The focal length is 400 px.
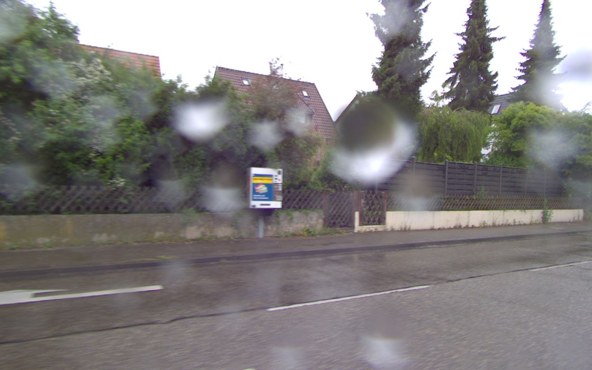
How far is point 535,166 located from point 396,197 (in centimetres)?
1269

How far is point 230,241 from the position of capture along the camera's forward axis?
32.9ft

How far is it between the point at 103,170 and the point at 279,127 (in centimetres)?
478

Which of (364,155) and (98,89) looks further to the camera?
(364,155)

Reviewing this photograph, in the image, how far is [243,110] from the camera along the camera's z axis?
11.2 meters

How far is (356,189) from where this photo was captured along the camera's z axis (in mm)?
12634

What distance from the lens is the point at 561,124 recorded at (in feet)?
67.9

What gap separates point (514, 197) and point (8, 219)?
18.1 meters

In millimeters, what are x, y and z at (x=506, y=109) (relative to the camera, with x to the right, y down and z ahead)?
(11717, -4017, 22396)

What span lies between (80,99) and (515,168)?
1792 centimetres

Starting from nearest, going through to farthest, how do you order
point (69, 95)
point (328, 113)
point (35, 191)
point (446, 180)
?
point (35, 191)
point (69, 95)
point (446, 180)
point (328, 113)

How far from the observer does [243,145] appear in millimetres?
10843

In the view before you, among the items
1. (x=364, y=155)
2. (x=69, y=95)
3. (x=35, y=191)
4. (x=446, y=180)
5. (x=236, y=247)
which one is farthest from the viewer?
(x=364, y=155)

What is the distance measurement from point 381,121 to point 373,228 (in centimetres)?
598

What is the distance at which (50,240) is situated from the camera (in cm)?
822

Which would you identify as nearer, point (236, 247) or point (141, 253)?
point (141, 253)

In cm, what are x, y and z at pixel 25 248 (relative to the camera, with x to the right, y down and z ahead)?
(-549, 124, 791)

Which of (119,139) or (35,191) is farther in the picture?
(119,139)

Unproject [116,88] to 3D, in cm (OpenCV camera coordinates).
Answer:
(-403, -207, 886)

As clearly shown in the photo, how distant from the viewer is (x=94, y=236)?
28.4ft

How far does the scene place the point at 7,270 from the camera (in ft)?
25.7

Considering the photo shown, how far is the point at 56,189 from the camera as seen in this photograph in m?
8.39

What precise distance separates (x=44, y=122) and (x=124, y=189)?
2188 mm
